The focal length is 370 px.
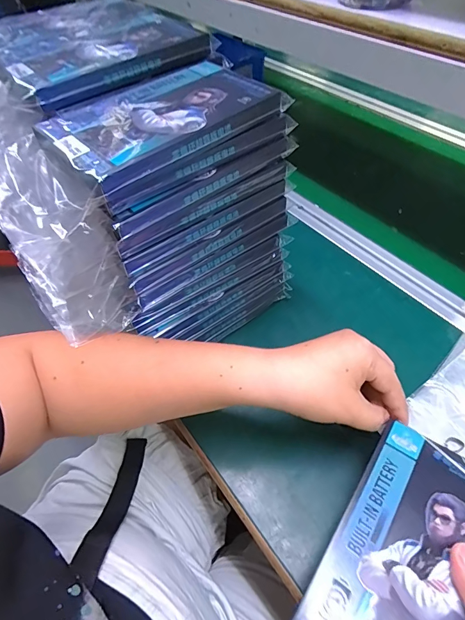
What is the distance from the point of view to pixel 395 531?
0.248 m

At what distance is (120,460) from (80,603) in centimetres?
25.2

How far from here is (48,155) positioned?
278 mm

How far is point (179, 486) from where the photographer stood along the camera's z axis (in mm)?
432

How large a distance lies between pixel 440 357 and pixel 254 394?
9.13 inches

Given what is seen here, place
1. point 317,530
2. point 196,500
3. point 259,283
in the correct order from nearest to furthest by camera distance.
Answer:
point 317,530, point 259,283, point 196,500

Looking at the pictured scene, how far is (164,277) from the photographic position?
30.6 centimetres

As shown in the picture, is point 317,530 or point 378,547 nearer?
point 378,547

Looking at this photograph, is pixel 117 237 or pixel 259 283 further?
pixel 259 283

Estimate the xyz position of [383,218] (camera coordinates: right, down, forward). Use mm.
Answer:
(213, -129, 519)

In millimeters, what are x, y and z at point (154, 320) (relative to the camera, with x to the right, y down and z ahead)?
(-70, 9, 330)

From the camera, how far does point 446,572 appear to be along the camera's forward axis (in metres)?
0.232

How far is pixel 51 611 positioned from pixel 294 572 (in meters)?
0.178

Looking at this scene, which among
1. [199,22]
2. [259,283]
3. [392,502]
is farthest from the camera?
[199,22]

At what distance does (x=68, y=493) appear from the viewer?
1.399ft

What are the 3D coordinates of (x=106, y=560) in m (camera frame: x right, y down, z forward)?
(-0.106, 0.212, 0.312)

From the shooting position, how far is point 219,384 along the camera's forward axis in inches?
10.36

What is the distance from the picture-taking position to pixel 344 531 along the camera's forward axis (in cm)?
24.8

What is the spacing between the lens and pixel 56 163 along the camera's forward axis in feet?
0.902

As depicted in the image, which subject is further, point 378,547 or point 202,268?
point 202,268

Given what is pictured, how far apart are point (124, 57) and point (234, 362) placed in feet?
0.857

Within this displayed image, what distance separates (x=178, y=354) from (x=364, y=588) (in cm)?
19.2

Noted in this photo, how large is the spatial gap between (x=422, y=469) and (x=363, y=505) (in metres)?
0.053
